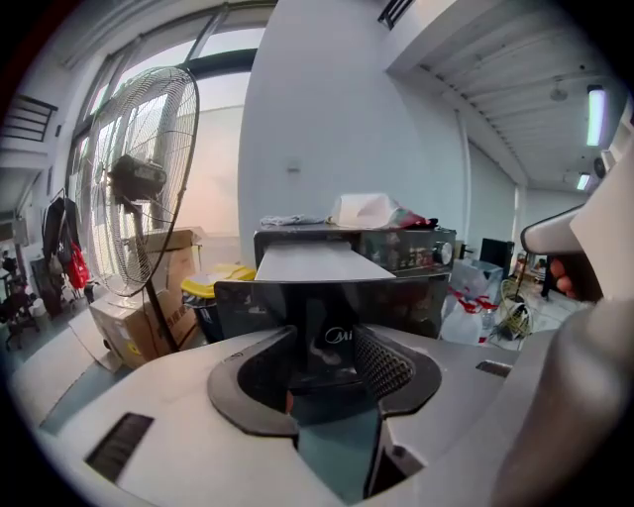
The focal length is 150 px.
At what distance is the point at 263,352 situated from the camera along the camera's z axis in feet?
0.196

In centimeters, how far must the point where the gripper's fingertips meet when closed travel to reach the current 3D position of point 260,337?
5.7

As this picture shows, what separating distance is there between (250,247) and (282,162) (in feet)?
2.043

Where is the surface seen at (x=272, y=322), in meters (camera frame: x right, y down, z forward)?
(-0.031, 0.045, 0.091)

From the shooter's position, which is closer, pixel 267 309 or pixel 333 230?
pixel 267 309

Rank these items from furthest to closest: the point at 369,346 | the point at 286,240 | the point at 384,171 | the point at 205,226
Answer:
the point at 205,226 > the point at 384,171 > the point at 286,240 > the point at 369,346

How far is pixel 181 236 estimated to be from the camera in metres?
0.829

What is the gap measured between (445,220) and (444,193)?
28.8 cm

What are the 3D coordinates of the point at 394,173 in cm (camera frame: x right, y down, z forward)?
(61.8, -67.4, 109.5)

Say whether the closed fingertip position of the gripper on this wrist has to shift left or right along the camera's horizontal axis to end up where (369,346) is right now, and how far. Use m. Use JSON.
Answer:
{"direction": "right", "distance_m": 0.020}

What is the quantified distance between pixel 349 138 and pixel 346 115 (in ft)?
0.667

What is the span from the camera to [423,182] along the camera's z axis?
1.175m

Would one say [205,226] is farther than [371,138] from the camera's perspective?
Yes

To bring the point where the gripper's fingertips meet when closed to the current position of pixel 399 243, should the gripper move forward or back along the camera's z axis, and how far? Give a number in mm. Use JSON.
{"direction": "forward", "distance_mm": 210}

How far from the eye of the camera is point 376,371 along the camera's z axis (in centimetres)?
6.7

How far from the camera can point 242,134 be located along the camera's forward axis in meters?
0.788

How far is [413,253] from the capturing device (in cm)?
33.8

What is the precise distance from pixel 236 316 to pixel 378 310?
9.9 centimetres

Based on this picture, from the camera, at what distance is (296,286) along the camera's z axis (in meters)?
0.090

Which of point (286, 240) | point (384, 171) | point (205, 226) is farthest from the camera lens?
point (205, 226)

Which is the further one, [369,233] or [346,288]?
[369,233]

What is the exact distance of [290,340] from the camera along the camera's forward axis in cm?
8.4

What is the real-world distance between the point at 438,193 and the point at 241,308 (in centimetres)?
182.2

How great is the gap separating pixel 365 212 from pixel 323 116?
1066 mm

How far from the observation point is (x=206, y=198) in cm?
113.1

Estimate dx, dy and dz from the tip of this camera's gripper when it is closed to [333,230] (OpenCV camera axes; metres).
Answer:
(0.016, -0.100, 0.179)

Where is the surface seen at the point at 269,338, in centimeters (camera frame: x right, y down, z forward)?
(-2.7, 4.5, 7.1)
